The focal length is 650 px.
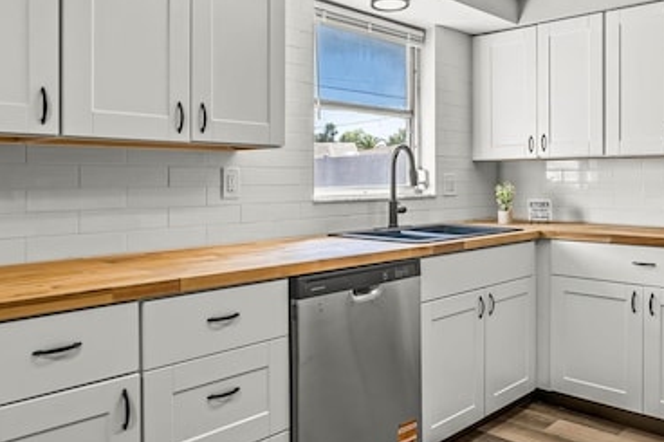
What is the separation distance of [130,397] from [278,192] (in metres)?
1.42

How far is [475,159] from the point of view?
4.18 m

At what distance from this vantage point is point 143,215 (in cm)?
262

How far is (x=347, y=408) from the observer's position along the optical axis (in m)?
2.39

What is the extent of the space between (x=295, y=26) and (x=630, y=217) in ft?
7.30

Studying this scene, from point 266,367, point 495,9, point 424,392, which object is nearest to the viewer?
point 266,367

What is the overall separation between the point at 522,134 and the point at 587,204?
1.96ft

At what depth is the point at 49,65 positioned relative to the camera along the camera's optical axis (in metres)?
2.03

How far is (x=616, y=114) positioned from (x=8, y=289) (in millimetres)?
3030

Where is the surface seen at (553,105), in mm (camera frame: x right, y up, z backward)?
(1320, 689, -3731)

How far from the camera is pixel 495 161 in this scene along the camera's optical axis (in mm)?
4297

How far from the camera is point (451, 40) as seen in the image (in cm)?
402

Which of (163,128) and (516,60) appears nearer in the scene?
(163,128)

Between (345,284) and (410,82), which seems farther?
(410,82)

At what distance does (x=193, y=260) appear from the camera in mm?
2364

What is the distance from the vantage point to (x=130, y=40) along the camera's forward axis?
86.4 inches

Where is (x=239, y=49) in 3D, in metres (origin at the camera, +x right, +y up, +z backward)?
(-0.34, 0.65, -2.47)

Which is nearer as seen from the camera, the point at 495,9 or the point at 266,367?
the point at 266,367

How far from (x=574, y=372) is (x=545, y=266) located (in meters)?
0.58

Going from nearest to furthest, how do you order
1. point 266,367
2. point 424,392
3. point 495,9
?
point 266,367
point 424,392
point 495,9

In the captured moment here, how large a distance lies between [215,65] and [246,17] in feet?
0.78

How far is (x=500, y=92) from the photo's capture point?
4.01 m

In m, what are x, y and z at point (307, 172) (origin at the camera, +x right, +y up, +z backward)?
(-0.11, 0.24, -3.21)
